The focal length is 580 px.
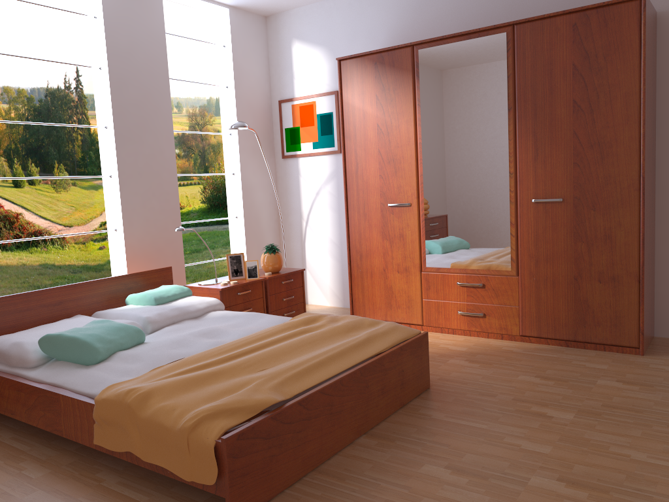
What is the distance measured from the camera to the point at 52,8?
3678mm

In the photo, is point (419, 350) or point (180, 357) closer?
point (180, 357)

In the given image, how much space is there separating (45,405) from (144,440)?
2.23 ft

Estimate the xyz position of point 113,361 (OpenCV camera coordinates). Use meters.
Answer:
(-1.01, 0.50, 2.64)

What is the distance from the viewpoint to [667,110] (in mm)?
3500

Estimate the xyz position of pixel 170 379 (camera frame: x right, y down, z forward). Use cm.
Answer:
(-64, 50, 227)

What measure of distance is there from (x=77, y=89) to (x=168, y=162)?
2.21 metres

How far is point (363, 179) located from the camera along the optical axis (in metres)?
4.26

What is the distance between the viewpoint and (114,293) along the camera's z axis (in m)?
3.70

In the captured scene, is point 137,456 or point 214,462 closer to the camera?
point 214,462

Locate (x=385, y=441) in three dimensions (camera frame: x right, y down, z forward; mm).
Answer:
(212, 788, 2398)

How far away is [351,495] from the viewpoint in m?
2.00

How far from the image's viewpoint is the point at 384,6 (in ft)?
14.8

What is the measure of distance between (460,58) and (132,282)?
2581mm

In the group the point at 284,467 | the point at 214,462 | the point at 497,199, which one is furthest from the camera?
the point at 497,199

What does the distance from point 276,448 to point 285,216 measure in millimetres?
3477

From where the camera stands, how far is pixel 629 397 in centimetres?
273

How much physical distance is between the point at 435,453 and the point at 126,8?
11.6 feet

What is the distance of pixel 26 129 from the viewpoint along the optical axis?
550 cm

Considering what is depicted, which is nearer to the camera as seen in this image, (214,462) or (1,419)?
(214,462)

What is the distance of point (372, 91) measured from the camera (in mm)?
4128

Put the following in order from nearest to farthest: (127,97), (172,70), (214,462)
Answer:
1. (214,462)
2. (127,97)
3. (172,70)

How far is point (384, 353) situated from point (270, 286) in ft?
5.89
